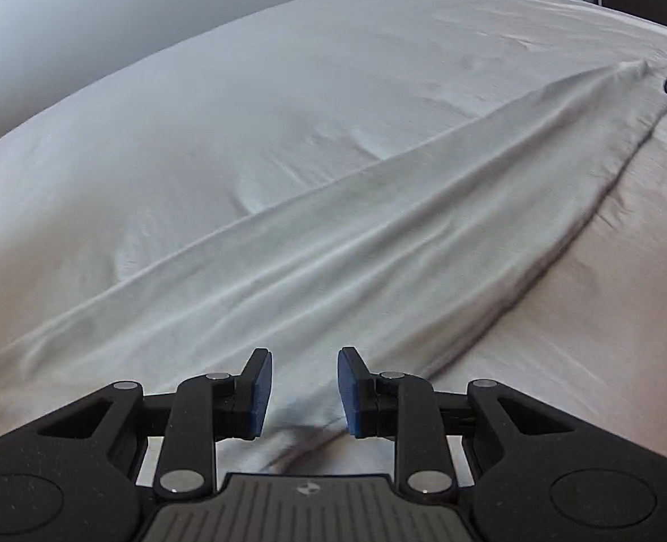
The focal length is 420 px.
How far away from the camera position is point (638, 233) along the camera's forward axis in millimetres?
219

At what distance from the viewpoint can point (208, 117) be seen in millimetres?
455

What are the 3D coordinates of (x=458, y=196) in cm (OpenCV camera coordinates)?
(8.5, -5.0, 27.4)

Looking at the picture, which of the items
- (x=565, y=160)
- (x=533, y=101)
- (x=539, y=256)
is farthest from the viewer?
(x=533, y=101)

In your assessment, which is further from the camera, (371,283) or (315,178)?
(315,178)

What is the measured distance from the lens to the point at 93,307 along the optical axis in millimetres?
264

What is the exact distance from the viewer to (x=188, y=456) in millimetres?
65

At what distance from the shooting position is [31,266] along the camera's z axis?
318mm

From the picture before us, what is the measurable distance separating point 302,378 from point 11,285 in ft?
0.997

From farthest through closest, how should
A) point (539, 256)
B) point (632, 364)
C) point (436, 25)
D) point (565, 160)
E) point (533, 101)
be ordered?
point (436, 25)
point (533, 101)
point (565, 160)
point (539, 256)
point (632, 364)

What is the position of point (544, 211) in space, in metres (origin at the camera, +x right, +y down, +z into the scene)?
(0.138, -0.037, 0.248)

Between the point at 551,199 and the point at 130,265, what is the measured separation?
30.4 cm

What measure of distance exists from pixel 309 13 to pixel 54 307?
785 mm

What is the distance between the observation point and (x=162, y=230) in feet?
1.021

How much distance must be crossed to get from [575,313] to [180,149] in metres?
0.389

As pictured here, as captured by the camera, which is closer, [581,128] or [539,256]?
[539,256]

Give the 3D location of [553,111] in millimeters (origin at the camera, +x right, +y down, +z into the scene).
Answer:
(208, -146, 335)

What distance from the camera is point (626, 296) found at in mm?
191

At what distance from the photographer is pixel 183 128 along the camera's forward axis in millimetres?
449

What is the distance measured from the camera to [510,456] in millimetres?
64

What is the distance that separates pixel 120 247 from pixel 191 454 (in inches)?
11.30

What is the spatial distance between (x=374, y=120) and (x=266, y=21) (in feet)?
2.080
